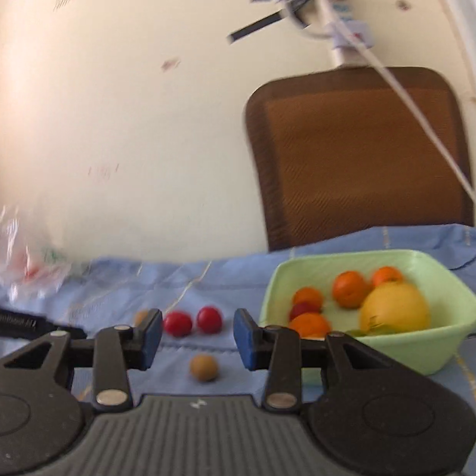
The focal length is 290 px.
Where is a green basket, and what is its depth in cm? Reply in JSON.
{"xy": [431, 345], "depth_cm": 12.9}
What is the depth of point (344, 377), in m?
0.059
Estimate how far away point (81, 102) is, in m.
0.540
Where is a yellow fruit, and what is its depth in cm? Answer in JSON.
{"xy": [394, 305], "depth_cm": 16.7}
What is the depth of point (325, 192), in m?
0.409
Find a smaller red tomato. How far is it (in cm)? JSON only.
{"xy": [178, 322], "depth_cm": 28.8}
